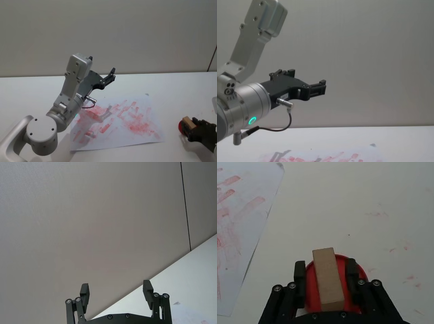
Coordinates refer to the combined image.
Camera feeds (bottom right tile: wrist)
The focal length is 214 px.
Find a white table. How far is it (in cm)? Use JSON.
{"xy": [407, 180], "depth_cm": 30.8}
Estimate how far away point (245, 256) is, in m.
0.227
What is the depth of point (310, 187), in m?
0.296
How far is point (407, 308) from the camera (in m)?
0.197
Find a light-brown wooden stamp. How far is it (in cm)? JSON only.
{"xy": [327, 279], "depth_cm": 16.1}
